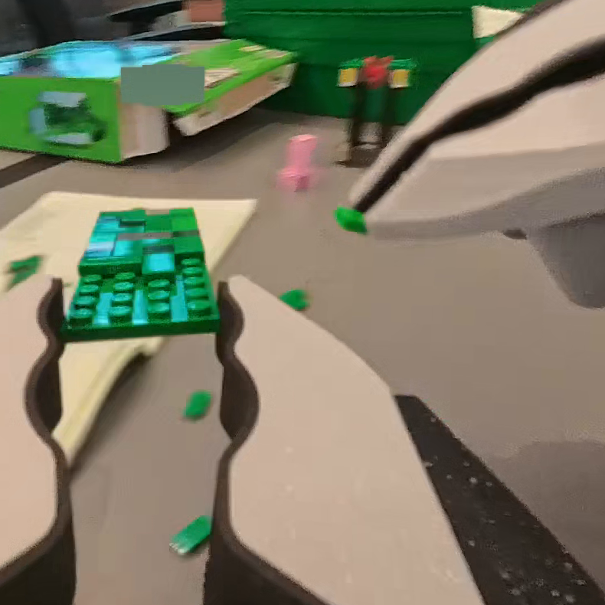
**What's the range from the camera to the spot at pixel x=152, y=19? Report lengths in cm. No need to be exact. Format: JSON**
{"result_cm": 155}

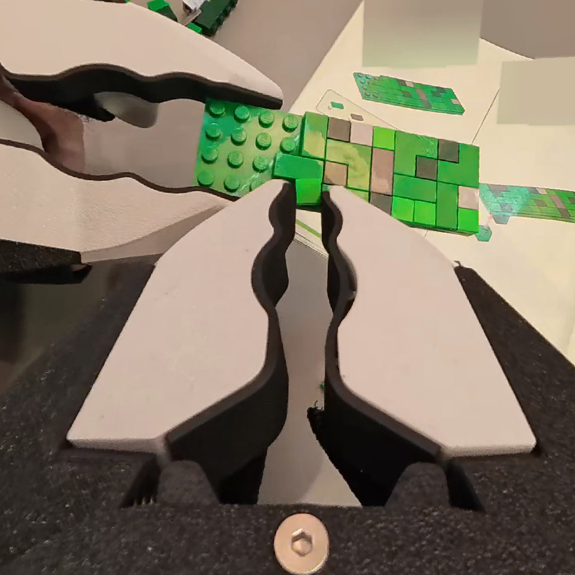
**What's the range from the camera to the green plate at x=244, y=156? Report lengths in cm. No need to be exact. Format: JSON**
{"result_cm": 14}

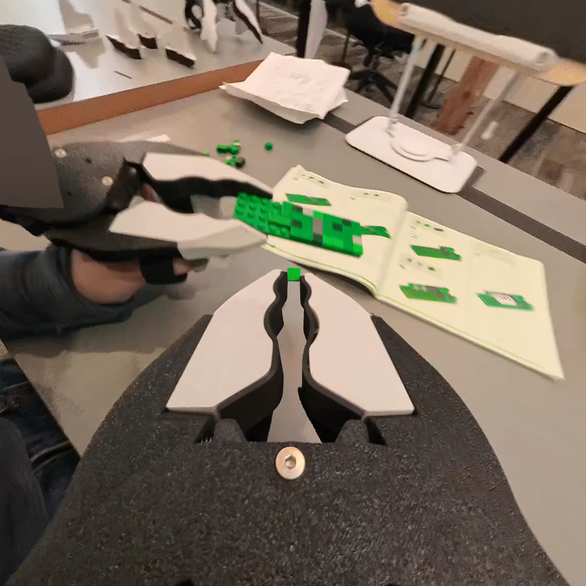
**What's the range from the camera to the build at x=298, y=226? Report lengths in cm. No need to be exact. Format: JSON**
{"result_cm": 17}

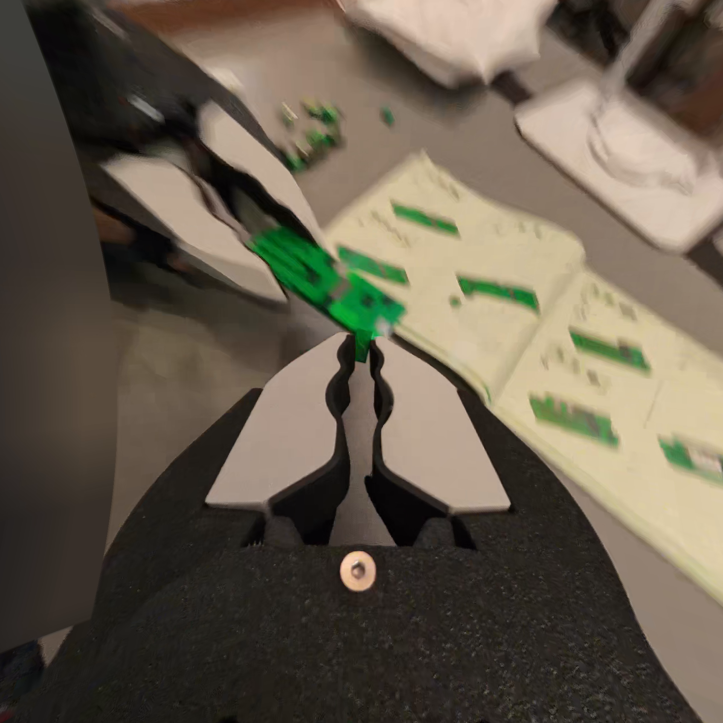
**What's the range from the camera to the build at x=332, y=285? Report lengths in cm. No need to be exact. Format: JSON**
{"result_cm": 17}

